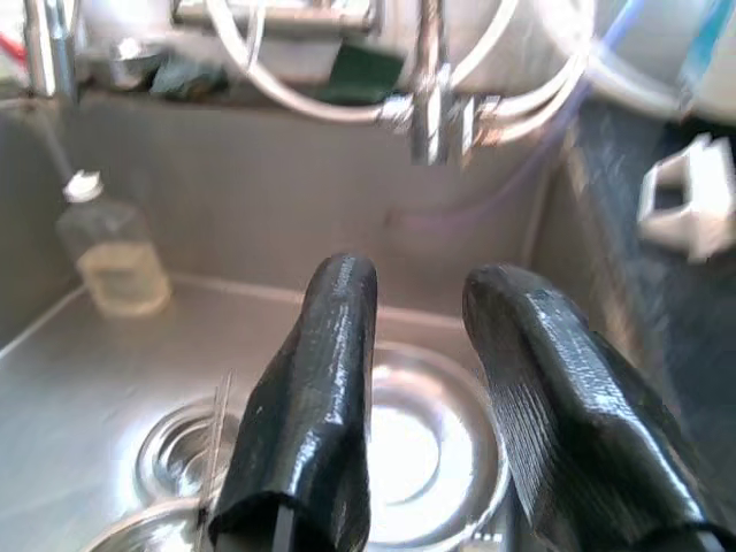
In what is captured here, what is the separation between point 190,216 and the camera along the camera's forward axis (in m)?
0.525

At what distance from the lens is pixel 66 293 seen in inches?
21.61

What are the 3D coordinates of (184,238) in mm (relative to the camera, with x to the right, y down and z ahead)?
(-217, -37, 549)

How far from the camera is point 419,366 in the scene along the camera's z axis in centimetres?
41.4

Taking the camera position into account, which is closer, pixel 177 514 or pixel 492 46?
pixel 177 514

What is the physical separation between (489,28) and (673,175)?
20.4 centimetres

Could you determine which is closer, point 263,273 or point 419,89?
point 419,89

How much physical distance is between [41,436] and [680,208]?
0.522 meters

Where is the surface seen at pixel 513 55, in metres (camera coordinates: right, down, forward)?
(0.124, -0.177, 0.375)

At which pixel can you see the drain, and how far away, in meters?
(184, 449), 0.390 meters

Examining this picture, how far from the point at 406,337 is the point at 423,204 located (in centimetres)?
14.9

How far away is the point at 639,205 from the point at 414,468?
253 millimetres

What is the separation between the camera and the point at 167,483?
0.362 m

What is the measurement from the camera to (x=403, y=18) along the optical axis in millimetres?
387

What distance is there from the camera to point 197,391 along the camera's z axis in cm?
45.3

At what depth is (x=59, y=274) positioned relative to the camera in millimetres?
535

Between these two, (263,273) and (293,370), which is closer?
(293,370)

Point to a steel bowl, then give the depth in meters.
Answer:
[426,449], 0.373 meters

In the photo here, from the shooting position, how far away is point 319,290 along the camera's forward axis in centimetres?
7.9
